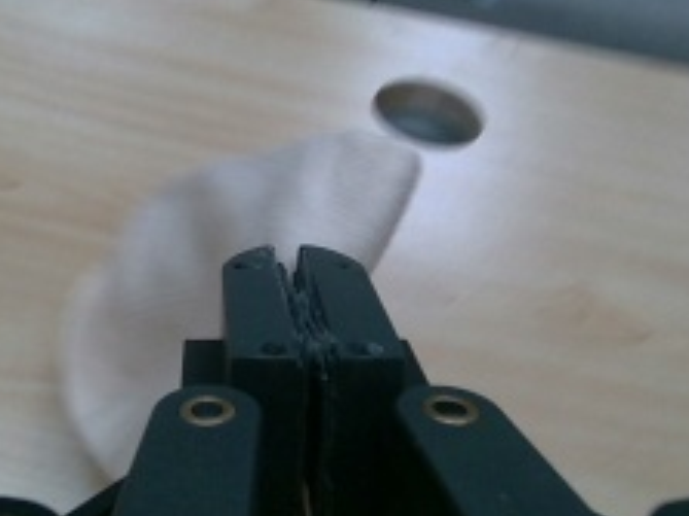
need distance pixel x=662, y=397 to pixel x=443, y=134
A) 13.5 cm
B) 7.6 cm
A
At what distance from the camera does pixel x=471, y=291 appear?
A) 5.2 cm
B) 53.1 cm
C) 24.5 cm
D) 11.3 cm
C
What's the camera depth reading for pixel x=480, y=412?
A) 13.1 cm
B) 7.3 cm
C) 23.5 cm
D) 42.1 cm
B
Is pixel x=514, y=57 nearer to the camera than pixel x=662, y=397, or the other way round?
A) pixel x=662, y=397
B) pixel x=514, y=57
A
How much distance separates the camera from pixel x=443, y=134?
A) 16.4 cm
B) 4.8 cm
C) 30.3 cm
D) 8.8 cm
C
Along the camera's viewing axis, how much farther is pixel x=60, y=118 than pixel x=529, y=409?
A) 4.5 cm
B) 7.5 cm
A
